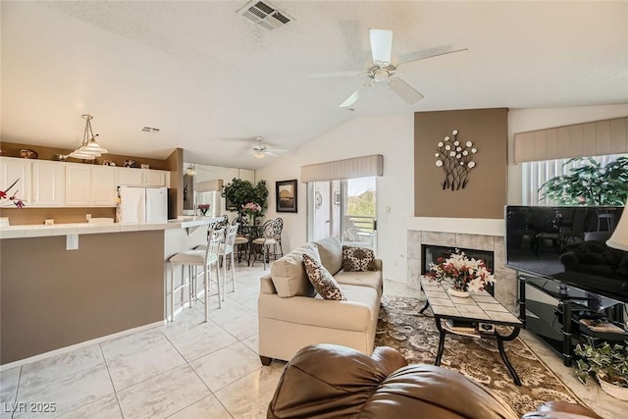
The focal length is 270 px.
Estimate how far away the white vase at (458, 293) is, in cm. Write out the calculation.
Endpoints: (447, 290), (469, 295)
Physical size ~ 22.0 cm
Apparent size = sqrt((469 - 447)**2 + (295 - 290)**2) = 23 px
Depth = focal length * physical size / apparent size = 270 * 22.0 / 23 = 258.3 cm
